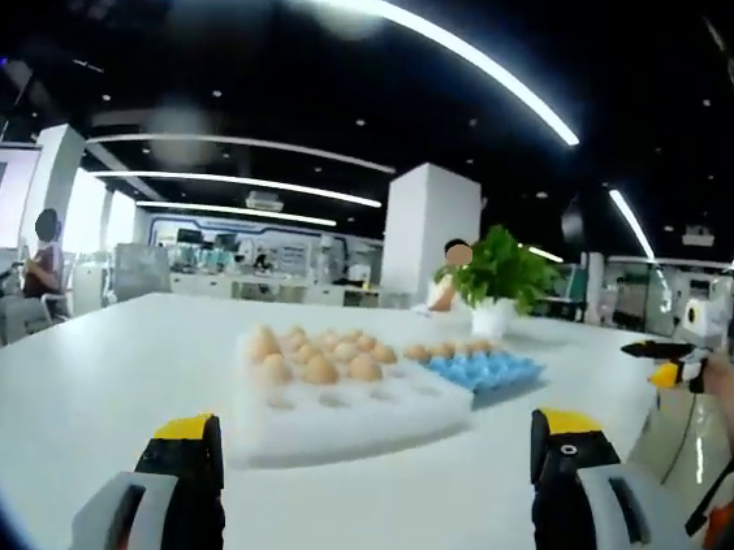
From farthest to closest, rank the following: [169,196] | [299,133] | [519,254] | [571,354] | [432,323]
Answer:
1. [169,196]
2. [299,133]
3. [432,323]
4. [519,254]
5. [571,354]

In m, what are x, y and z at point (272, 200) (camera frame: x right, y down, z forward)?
(-1.957, -1.553, 5.368)

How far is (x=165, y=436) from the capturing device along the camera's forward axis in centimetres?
6.9

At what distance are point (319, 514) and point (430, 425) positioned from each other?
154 millimetres

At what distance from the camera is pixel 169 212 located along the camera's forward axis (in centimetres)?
481.4

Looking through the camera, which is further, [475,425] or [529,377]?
[529,377]

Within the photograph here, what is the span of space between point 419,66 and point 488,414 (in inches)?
102.32

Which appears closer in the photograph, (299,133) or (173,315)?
(173,315)

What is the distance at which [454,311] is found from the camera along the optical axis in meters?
1.61

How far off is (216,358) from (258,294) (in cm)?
395.8

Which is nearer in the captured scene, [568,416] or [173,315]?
[568,416]

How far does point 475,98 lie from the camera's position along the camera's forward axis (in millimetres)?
2181

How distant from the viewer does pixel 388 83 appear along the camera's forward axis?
7.149 feet

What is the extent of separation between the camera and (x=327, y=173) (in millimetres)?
4474

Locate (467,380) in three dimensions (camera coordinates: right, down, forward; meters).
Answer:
(0.132, 0.137, 0.326)

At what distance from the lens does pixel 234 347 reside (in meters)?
0.45

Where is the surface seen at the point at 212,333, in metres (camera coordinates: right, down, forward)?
(-0.326, 0.120, 0.508)

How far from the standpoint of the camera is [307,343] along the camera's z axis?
0.35 meters

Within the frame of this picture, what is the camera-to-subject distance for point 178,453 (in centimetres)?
6.2

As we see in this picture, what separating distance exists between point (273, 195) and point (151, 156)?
272.0 centimetres

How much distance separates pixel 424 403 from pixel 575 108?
312.1 cm

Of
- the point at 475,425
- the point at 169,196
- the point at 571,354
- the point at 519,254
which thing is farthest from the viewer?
the point at 169,196

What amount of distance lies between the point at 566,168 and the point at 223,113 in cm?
451.0
